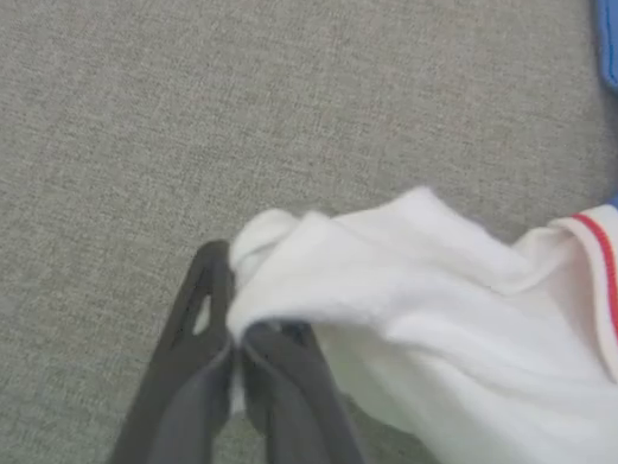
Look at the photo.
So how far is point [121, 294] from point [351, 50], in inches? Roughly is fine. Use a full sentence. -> distance from point [121, 294] to point [351, 50] is roughly 5 in
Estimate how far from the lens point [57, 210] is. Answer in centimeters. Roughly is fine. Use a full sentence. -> Point [57, 210] sits 15 cm from the camera.
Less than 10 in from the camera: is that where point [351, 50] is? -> yes
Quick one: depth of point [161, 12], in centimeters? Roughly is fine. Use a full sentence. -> Point [161, 12] is at a depth of 20 cm.
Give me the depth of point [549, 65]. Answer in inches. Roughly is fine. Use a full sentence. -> The depth of point [549, 65] is 9 in.
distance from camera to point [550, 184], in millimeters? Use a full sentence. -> In camera coordinates, point [550, 184] has a depth of 187 mm.
